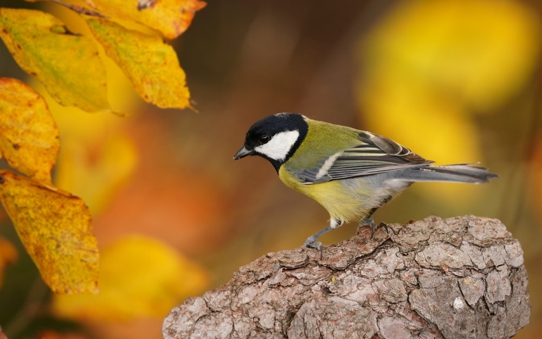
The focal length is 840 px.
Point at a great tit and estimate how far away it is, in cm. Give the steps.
Location: (344, 167)
Edges: (242, 147), (496, 176)
Apparent size = √((496 − 242)² + (176 − 147)²) = 256 px
Actual size ≈ 13.6 cm
Depth = focal length × actual size ÷ apparent size = 840 × 13.6 ÷ 256 = 44.6 cm
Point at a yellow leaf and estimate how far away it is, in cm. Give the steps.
Location: (135, 283)
Edges: (53, 308), (197, 264)
Apparent size = √((197 − 53)² + (308 − 264)²) = 151 px
Actual size ≈ 8.0 cm
Depth = focal length × actual size ÷ apparent size = 840 × 8.0 ÷ 151 = 44.5 cm
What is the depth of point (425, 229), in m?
0.391
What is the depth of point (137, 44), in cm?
34.0
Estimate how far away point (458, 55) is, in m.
0.508
